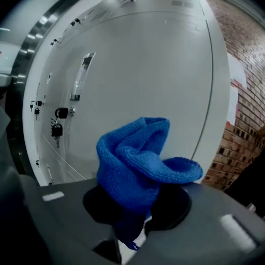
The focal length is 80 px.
Prompt: Less than 130 millimeters between the lens and the cloth at pixel (135, 160)?
A. Yes
B. No
Response: A. Yes

Prompt: Less than 200 millimeters between the lens and the pale door at pixel (143, 68)?
A. Yes
B. No
Response: A. Yes

Prompt: Less than 220 millimeters between the lens and the point at (85, 130)?
A. Yes
B. No
Response: A. Yes

Prompt: Less than 150 millimeters between the lens and the point at (199, 120)?
A. No
B. Yes
Response: B. Yes

Prompt: Less than 68 millimeters between the lens and the point at (80, 89)?
A. Yes
B. No
Response: B. No

Prompt: Less than 400 millimeters between the lens and the point at (73, 172)?
A. Yes
B. No
Response: A. Yes

